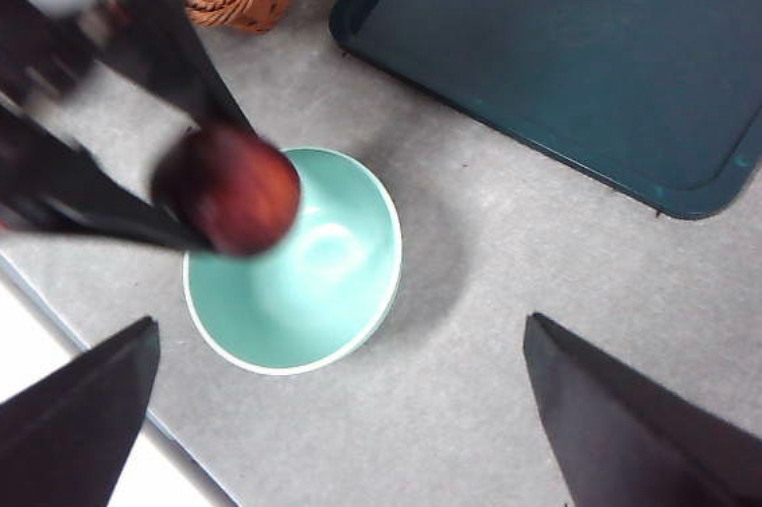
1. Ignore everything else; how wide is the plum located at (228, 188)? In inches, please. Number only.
2.1
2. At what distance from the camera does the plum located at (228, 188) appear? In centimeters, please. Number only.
22.4
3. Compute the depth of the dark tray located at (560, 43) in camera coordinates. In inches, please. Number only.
14.3
